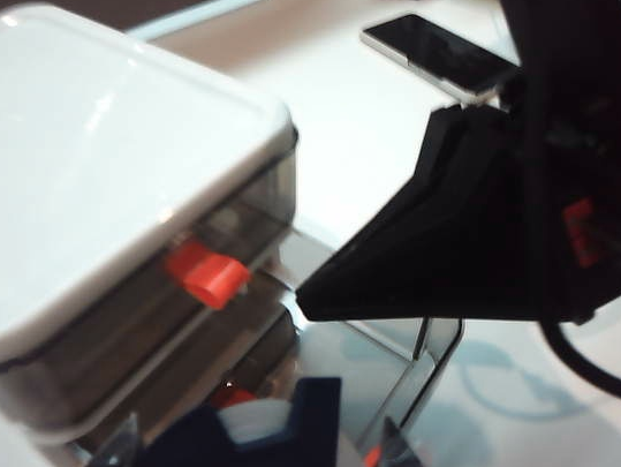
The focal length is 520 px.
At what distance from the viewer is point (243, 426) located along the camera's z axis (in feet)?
0.34

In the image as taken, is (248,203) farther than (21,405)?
Yes

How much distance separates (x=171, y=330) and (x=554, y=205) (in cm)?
12.8

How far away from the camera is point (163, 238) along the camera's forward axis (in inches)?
6.22

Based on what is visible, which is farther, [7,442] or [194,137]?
[7,442]

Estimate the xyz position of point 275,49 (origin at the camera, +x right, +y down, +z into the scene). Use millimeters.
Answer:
(-37, -196, 557)

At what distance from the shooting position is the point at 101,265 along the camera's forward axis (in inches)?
5.63

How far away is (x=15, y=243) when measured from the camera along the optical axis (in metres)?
0.15

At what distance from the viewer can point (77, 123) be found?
18.7 centimetres

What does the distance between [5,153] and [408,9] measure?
551 mm

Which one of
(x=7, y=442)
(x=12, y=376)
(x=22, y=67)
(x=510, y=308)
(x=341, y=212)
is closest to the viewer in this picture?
(x=12, y=376)

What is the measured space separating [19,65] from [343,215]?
0.22 meters

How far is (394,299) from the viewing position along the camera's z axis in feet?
0.55

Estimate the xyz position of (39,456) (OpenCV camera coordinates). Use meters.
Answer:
(-0.135, 0.111, 0.262)

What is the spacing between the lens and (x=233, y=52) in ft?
1.81

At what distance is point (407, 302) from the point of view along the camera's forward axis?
0.549 feet

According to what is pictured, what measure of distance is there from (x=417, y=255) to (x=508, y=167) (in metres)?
0.04

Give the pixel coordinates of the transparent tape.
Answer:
(281, 462)
